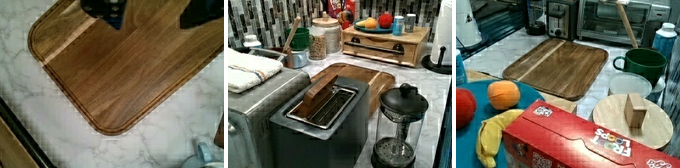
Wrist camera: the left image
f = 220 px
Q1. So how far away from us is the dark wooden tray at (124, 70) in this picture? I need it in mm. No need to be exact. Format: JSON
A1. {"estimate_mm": 451}

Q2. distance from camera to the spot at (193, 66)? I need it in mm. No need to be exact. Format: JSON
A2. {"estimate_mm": 443}

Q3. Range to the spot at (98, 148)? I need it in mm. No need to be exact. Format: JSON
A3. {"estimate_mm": 462}

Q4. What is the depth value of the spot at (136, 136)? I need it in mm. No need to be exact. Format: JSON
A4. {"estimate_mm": 458}

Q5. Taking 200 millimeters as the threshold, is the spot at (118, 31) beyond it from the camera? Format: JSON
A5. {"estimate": true}

